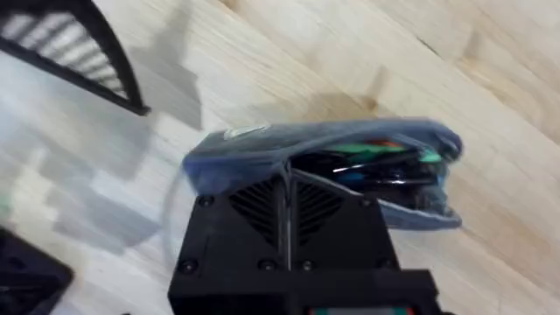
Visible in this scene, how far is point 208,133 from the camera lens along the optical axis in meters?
0.309

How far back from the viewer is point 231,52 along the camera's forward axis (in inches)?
12.12

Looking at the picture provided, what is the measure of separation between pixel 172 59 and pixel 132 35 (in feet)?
0.139

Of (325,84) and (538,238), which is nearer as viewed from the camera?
(325,84)

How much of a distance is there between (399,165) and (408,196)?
0.098ft

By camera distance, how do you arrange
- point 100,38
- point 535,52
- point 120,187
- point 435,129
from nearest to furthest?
point 100,38 < point 435,129 < point 120,187 < point 535,52

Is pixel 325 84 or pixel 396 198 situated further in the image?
pixel 325 84

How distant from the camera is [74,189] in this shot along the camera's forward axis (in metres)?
0.296

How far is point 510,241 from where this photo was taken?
342mm

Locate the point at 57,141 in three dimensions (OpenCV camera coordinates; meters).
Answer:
(-0.208, -0.011, 0.293)

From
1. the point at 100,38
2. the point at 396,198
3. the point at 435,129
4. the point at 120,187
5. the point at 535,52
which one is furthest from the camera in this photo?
the point at 535,52

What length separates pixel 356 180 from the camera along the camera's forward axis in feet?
0.884

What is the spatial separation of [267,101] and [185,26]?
0.104 meters

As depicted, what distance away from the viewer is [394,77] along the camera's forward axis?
0.325 m

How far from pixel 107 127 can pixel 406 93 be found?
0.294m

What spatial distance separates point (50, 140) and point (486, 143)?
16.91 inches

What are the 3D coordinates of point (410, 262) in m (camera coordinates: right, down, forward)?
(0.131, 0.112, 0.330)

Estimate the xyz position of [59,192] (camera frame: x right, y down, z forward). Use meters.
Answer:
(-0.206, 0.037, 0.295)

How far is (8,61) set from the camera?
0.287m

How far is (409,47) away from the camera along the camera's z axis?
0.327m

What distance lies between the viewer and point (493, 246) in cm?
34.0

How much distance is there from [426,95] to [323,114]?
11.0 centimetres
